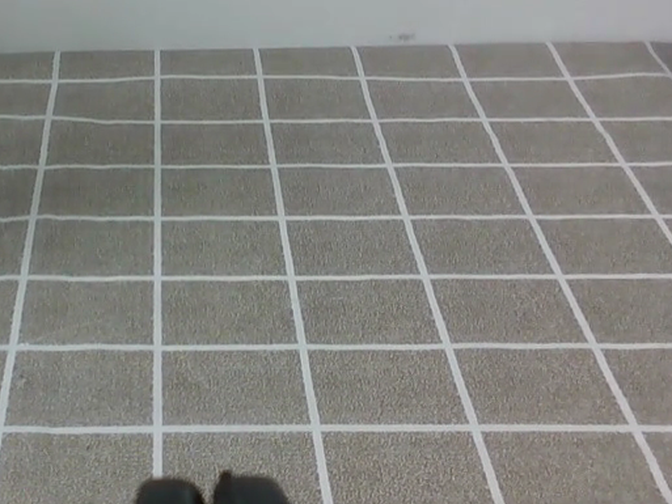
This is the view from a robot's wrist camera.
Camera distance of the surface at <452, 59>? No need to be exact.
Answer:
58 cm.
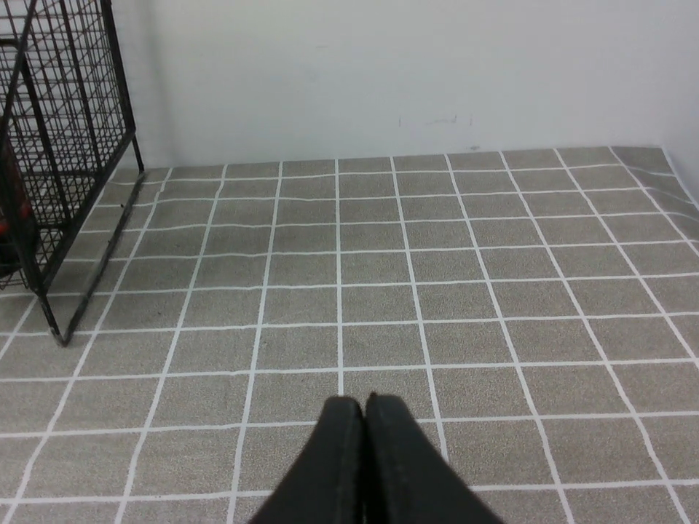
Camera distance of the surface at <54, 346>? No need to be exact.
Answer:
38 cm.
